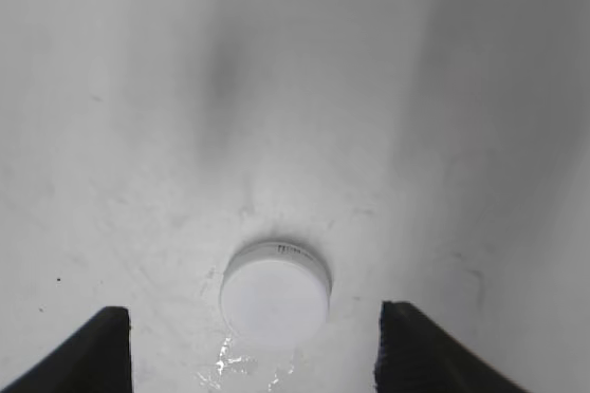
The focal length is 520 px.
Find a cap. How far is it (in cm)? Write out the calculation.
Location: (253, 313)
Edge pixels: (219, 294), (330, 294)
Size in pixels = 330 - 219 = 111 px
Physical size ≈ 3.9 cm
Distance = focal length × physical size / size in pixels = 520 × 3.9 / 111 = 18.3 cm
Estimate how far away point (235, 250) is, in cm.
18.6
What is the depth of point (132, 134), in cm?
16.9
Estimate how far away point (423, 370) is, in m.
0.09
